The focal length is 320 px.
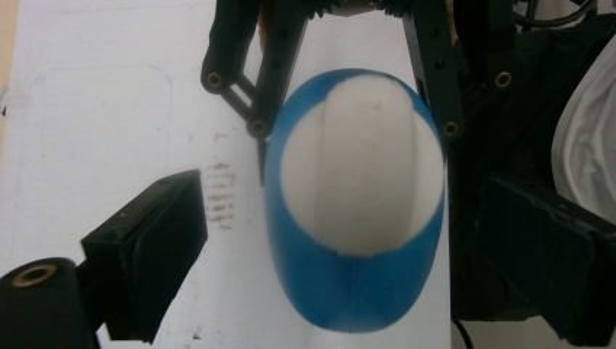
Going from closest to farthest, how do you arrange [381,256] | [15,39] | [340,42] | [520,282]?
[381,256], [520,282], [340,42], [15,39]

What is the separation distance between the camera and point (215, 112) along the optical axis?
1.147ft

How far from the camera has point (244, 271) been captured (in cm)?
32.8

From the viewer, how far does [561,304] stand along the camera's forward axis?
0.078 meters

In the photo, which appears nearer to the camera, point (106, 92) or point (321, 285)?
point (321, 285)

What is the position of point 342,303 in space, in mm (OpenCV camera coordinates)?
(9, 36, 88)

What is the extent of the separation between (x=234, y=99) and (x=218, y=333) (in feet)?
0.976

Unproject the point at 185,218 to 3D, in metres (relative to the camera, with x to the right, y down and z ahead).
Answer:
(-0.040, 0.014, 0.102)

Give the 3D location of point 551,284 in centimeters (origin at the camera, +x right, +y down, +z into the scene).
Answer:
(6.3, 2.8, 8.1)

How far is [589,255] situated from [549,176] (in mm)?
418

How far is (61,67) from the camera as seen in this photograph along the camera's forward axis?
1.217 feet

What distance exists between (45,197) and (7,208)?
0.152ft

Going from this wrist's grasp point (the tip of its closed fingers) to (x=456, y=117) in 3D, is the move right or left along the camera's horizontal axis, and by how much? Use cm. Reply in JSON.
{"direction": "right", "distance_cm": 3.7}

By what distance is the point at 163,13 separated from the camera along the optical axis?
14.48 inches

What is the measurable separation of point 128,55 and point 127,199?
0.550 ft

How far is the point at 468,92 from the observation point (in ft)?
0.335

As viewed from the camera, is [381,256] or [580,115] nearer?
[381,256]

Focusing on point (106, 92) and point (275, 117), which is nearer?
point (275, 117)

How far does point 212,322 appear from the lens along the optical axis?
0.325 metres

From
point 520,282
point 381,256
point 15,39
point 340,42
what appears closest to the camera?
point 381,256

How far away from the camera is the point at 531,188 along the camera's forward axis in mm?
92

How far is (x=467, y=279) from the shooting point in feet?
1.309

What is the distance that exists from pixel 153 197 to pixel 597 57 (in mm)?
494

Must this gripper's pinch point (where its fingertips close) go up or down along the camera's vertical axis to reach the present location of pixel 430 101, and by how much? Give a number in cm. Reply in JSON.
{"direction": "up", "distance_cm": 3.0}

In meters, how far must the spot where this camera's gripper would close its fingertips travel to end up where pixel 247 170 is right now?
0.238

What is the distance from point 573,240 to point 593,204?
39.9cm

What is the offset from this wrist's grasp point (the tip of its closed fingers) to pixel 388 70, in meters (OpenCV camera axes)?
(0.077, -0.120, 0.226)
